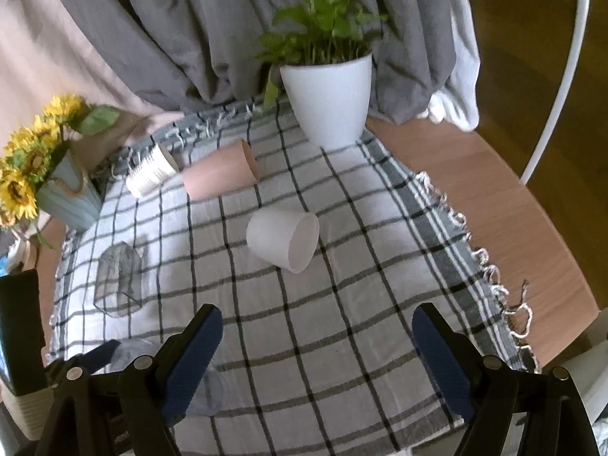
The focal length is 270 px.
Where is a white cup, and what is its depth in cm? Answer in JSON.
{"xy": [282, 237], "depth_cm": 27.6}
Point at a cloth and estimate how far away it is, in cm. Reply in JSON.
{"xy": [326, 380], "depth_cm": 24.4}
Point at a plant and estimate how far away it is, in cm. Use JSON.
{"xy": [331, 18], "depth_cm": 24.7}
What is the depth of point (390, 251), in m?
0.32
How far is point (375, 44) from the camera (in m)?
0.39
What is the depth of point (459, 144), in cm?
41.6
